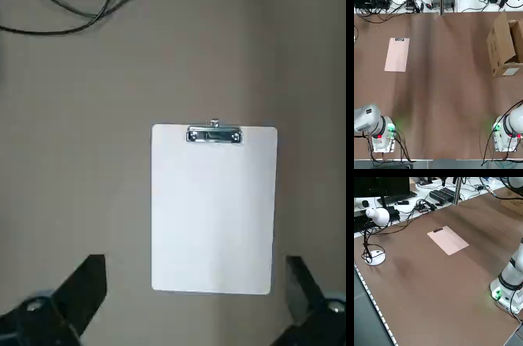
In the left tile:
Question: In this image, how far are the gripper's fingertips from the sheet seen at (215, 209)? A rough figure will do. Tell me briefly.
Answer: About 16 inches straight-line.

